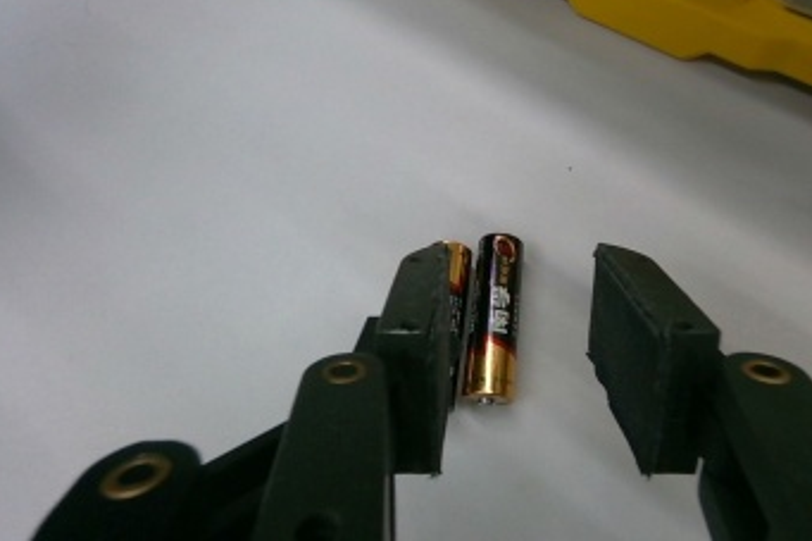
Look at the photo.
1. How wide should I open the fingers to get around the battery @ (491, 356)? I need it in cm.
1.3 centimeters
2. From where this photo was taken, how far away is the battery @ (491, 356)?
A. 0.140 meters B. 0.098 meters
A
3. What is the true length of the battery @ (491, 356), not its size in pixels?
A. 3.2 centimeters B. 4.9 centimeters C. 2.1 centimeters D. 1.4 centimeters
B
